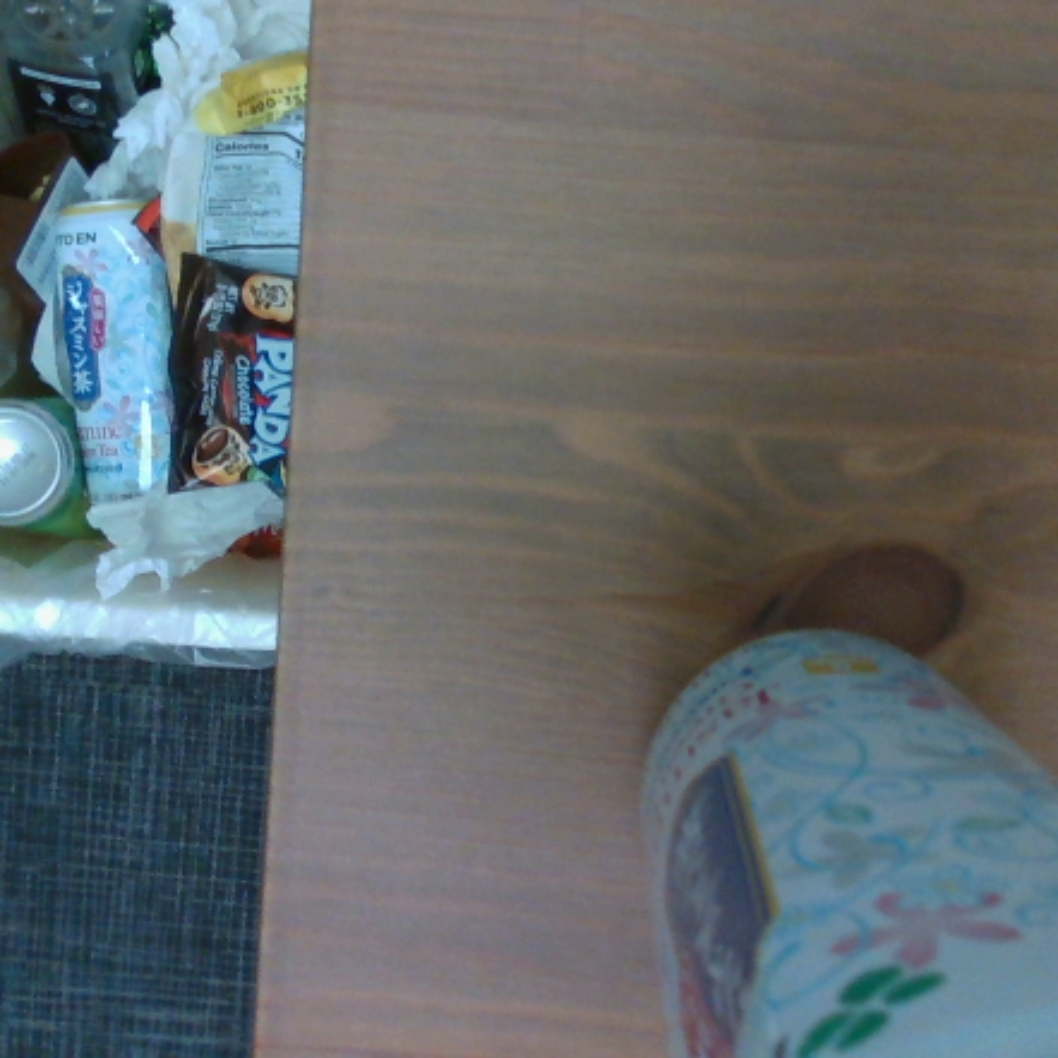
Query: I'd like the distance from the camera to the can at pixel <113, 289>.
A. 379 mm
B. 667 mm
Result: B
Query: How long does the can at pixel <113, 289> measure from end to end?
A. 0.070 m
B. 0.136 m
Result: B
